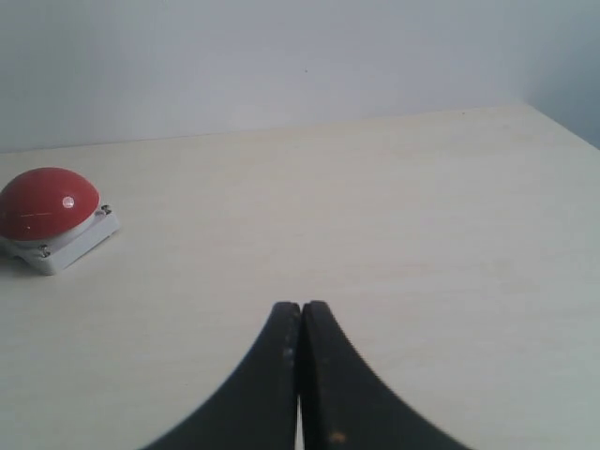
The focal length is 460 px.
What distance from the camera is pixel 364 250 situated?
17.07 inches

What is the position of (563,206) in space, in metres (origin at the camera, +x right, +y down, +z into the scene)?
(0.273, -0.001, 0.479)

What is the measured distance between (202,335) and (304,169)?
0.905 feet

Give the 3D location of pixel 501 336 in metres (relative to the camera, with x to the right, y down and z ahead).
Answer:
(0.150, 0.095, 0.344)

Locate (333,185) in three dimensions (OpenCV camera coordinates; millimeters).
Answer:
(41, -26, 539)

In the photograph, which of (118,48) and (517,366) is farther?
(118,48)

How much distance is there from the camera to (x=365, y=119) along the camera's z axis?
0.70 metres

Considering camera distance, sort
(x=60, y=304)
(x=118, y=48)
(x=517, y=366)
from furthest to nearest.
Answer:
(x=118, y=48)
(x=60, y=304)
(x=517, y=366)

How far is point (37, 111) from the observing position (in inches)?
25.04

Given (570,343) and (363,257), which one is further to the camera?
(363,257)

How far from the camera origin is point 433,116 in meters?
0.69

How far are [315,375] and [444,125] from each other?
0.64 metres

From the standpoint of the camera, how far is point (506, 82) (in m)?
0.69

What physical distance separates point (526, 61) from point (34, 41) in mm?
666

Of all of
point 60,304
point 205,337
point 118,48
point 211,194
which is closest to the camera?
point 205,337

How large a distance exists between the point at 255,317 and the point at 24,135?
0.49 metres

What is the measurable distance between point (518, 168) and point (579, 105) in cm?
27.5

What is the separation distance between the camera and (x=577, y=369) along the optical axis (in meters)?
0.32

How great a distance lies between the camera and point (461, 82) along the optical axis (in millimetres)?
681

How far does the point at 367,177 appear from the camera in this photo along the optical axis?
1.805ft

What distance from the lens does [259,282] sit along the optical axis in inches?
15.90

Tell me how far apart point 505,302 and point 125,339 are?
300 mm

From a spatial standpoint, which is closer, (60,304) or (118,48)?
(60,304)
